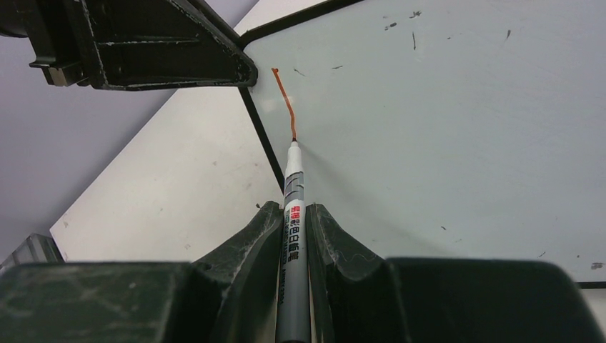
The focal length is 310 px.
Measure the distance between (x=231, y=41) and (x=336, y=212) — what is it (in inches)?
4.97

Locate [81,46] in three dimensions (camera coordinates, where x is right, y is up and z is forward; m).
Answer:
(-0.108, 0.061, 0.150)

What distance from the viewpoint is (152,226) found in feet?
1.383

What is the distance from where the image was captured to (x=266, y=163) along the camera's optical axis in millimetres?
400

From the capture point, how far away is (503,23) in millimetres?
139

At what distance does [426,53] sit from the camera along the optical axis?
15.2 cm

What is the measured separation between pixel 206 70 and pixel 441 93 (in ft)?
0.414

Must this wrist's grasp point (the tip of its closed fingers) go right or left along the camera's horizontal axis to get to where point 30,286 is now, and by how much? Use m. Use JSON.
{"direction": "left", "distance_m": 0.024}

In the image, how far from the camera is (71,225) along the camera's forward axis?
1.625 ft

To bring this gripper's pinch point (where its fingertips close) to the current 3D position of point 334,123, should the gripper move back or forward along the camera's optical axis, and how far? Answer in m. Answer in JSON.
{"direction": "forward", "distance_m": 0.032}

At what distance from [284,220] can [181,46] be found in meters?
0.110

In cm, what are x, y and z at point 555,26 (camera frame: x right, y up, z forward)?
(11.2, 6.4, 13.5)

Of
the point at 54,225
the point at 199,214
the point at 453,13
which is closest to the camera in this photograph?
the point at 453,13

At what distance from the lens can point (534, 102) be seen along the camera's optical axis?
0.498 feet

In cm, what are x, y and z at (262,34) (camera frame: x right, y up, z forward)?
(-2.0, 7.3, 16.5)

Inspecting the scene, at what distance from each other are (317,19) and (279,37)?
0.88 inches

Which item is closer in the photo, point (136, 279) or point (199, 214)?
point (136, 279)

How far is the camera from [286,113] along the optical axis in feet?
0.604

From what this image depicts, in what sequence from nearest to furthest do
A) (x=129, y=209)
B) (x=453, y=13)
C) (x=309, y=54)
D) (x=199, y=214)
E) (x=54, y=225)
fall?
(x=453, y=13), (x=309, y=54), (x=199, y=214), (x=129, y=209), (x=54, y=225)

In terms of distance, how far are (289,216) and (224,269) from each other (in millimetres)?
58

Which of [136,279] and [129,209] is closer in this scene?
[136,279]

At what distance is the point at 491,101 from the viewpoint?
0.156m

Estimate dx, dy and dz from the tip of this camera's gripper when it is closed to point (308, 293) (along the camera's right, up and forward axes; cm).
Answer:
(0.5, -1.9, -5.5)

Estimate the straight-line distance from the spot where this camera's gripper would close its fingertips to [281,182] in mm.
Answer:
64

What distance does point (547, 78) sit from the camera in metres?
0.145

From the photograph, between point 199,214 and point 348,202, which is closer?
point 348,202

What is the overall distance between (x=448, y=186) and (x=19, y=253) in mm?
646
